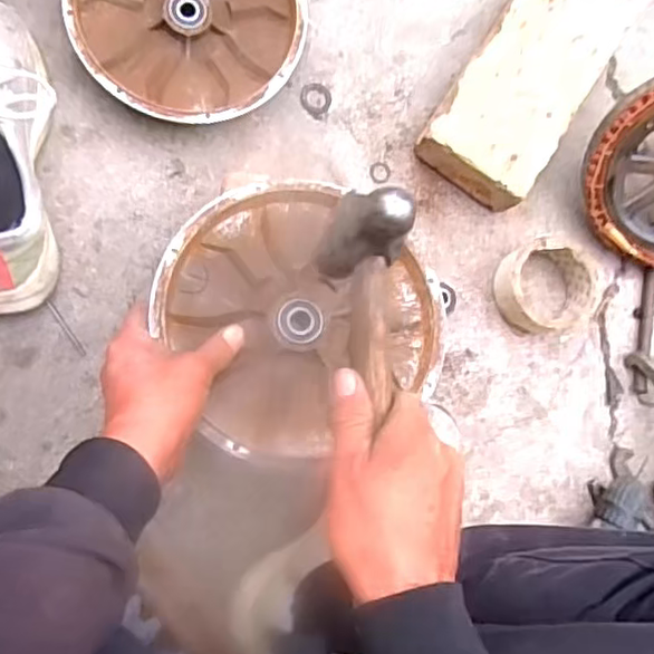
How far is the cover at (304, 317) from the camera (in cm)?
53.0
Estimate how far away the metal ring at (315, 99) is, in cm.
70.3
